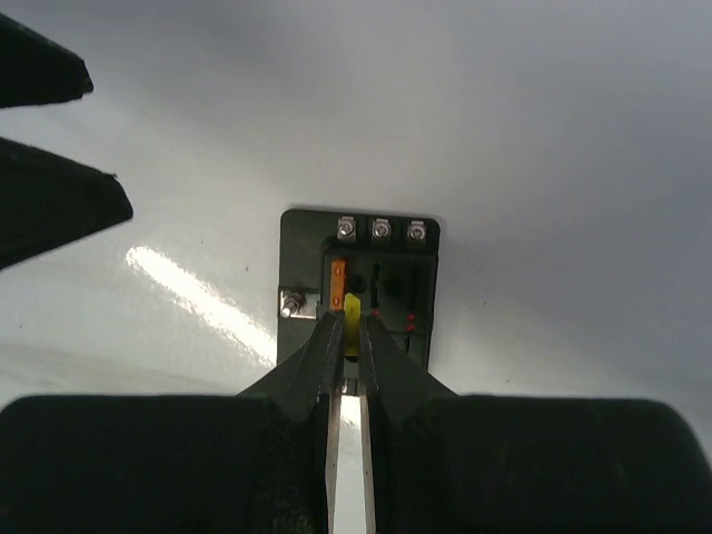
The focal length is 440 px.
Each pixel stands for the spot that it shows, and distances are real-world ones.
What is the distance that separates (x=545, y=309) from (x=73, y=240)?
17.9 cm

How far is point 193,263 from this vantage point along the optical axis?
210mm

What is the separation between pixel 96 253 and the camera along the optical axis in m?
0.215

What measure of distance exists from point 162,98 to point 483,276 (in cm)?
16.6

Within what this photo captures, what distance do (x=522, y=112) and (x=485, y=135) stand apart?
1.7 cm

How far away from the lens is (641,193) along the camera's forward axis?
18.2 centimetres

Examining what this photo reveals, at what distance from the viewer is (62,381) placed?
0.231m

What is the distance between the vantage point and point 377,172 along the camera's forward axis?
0.631 ft

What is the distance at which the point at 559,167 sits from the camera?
0.184 metres

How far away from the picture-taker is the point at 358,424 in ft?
0.706

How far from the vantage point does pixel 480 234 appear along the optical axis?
0.631 ft

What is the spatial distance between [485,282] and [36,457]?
0.184m

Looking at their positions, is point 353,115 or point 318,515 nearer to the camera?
point 318,515

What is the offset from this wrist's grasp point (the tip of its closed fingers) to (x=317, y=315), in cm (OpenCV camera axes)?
(-1.3, 0.3, 5.0)

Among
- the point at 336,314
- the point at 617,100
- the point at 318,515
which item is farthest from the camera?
the point at 617,100

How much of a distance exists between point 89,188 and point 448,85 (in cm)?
14.2

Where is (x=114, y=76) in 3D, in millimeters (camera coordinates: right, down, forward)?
(-112, -89, 198)

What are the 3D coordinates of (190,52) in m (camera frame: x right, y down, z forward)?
(-0.075, -0.096, 0.192)

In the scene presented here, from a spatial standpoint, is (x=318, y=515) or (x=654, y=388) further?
(x=654, y=388)

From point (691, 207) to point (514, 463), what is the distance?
0.659 feet

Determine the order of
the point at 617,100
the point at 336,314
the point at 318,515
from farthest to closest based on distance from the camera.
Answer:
1. the point at 617,100
2. the point at 336,314
3. the point at 318,515

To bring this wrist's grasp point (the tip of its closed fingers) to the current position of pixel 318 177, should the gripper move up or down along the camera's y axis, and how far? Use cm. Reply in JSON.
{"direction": "up", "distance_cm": 5.9}

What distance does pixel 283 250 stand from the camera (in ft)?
0.656

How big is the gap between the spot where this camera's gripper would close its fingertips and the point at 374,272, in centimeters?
3.7

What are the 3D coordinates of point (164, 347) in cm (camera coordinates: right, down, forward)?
(-9.9, 3.9, 22.0)

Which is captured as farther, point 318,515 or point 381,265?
point 381,265

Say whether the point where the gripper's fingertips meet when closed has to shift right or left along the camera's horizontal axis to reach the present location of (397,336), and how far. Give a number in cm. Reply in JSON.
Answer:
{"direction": "right", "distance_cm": 2.2}
